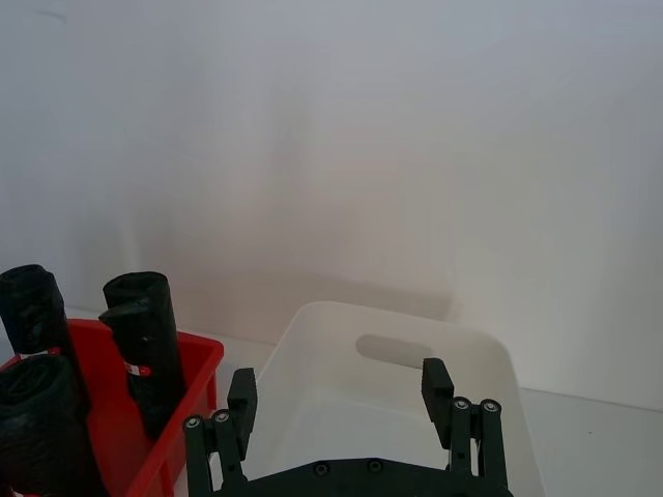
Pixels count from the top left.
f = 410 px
**I'm wondering how far the white box at x=306, y=353 is from the spot at x=22, y=454. (in m) Tell me briefly.**
About 0.235 m.

**Estimate depth: the white box at x=306, y=353. (in m) Tell me briefly.**
Roughly 0.405 m.

**Find the distance between the spot at x=184, y=39 and the camera. (in m) Tell me briefly.**
0.373 m, roughly.

**What distance is the spot at x=455, y=237 from the camera at? (in m) Tell me briefly.**
Roughly 0.405 m from the viewpoint.

**What depth does the camera see the spot at x=365, y=86 at? (in m) Tell me briefly.**
Approximately 0.360 m.

